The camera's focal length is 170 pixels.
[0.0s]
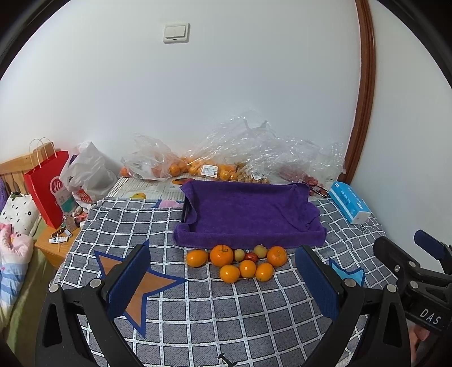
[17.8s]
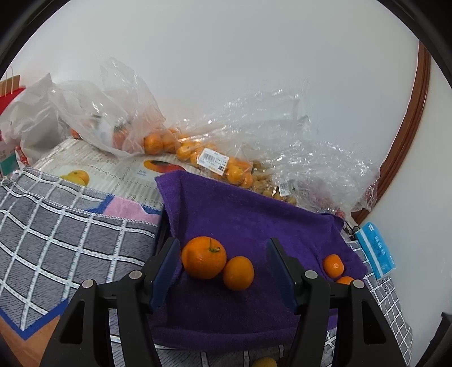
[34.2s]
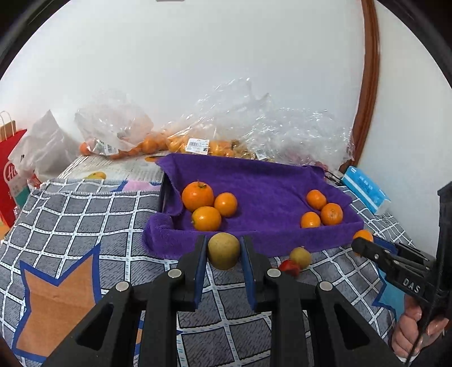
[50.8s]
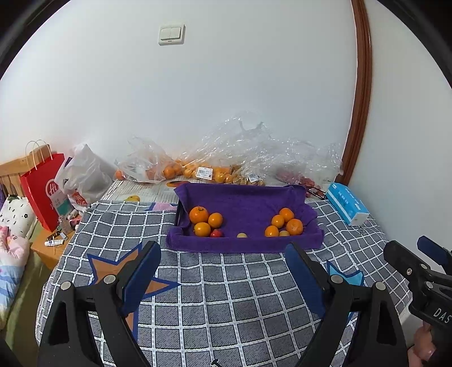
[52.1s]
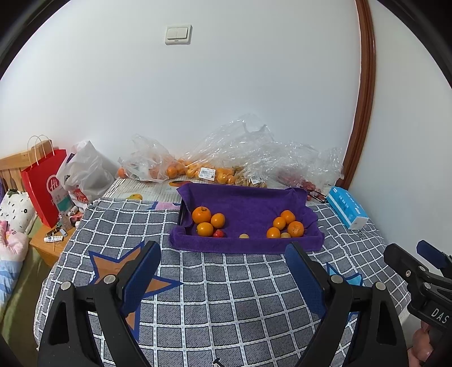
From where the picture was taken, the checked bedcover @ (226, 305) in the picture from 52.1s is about 24.0 cm away.
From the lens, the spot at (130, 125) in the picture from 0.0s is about 55.5 cm away.
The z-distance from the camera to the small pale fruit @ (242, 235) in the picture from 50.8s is 35.3 cm.
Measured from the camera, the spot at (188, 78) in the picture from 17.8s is 31.4 cm away.
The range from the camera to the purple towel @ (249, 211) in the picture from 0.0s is 45.0 cm.
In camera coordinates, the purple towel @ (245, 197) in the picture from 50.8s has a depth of 50.2 cm.
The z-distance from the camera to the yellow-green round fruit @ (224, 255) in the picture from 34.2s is 10.5 cm.
